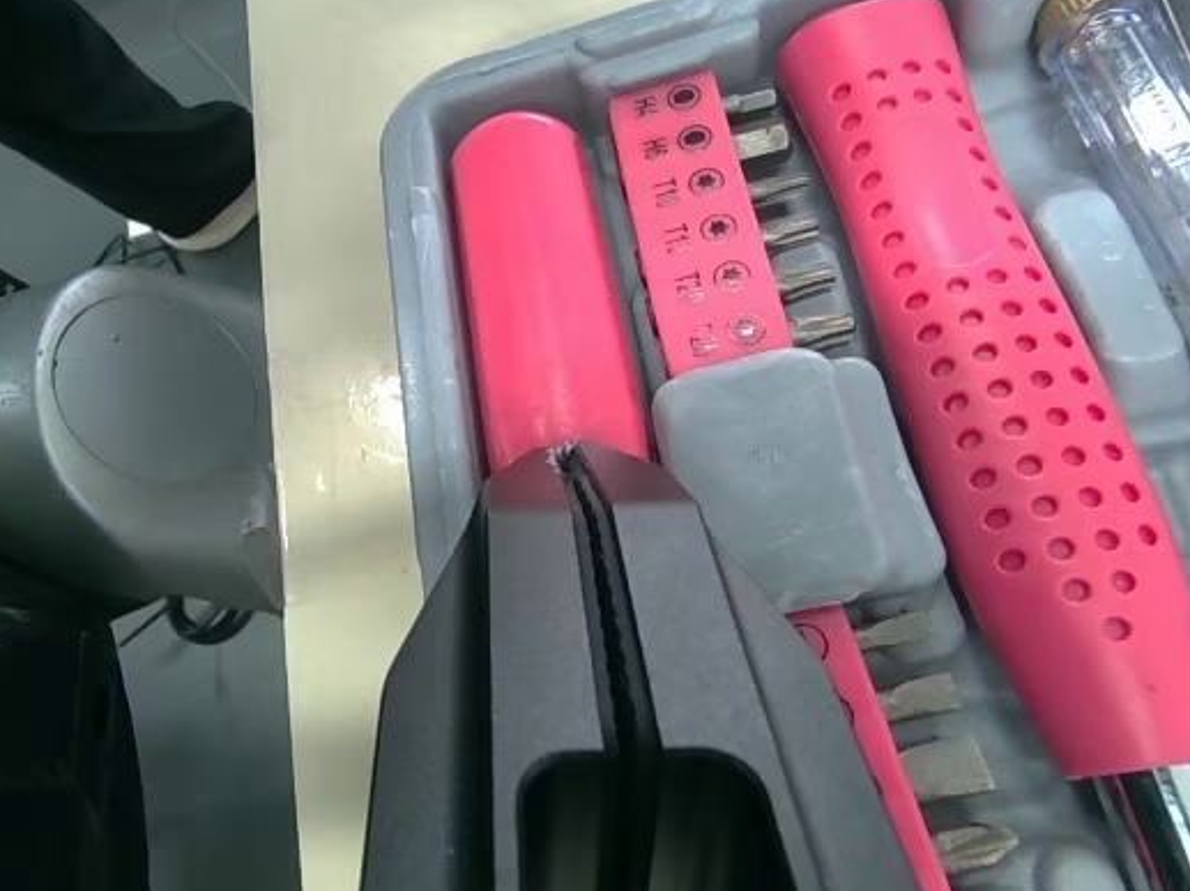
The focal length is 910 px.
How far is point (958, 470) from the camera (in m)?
0.102
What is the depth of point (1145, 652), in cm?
8.9
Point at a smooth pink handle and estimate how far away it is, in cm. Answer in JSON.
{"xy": [1066, 562], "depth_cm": 9.3}
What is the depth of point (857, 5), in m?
0.124
